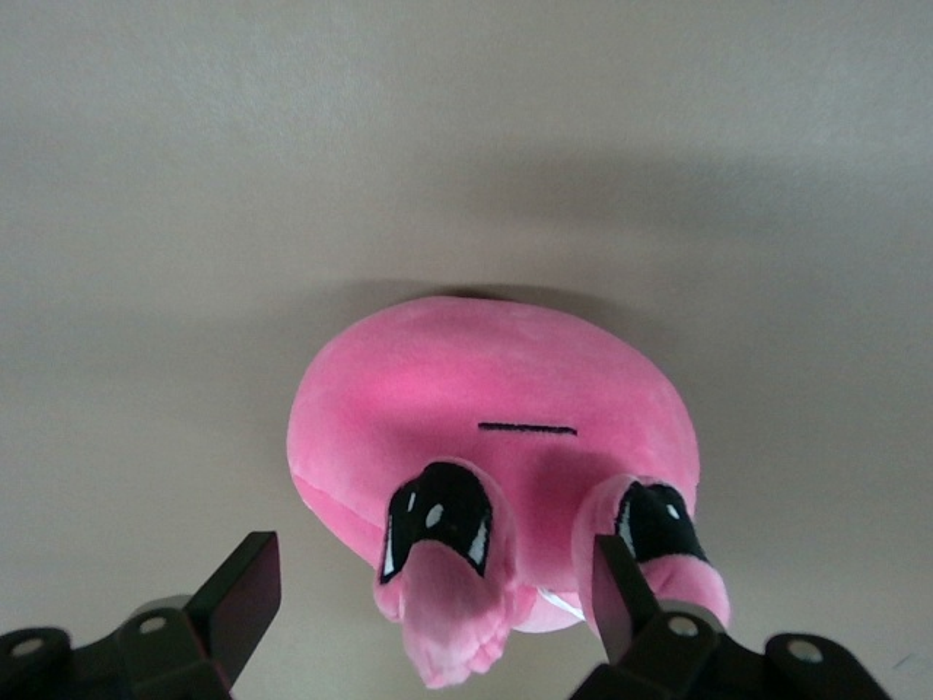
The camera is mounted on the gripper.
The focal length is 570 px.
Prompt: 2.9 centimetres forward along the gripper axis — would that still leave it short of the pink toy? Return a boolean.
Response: true

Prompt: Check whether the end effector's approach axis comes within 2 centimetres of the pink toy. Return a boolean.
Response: false

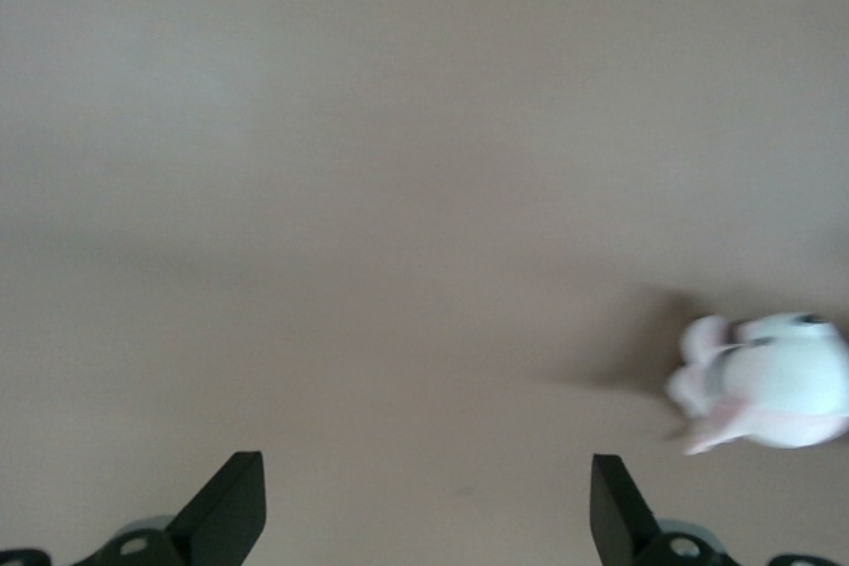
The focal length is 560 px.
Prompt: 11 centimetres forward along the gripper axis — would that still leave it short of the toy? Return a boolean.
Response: true

